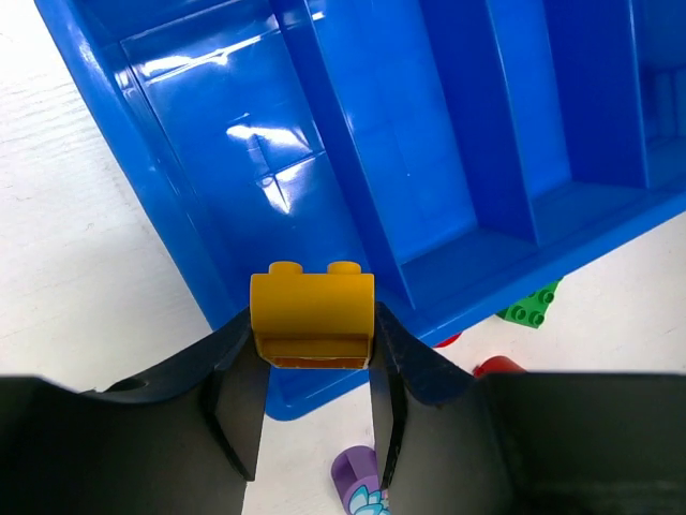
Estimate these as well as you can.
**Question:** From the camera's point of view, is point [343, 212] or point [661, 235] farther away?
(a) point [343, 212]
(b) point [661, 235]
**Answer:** b

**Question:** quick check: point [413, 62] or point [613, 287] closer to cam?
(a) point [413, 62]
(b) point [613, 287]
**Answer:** a

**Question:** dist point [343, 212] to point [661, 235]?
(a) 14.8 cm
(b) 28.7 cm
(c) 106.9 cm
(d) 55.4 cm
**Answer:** b

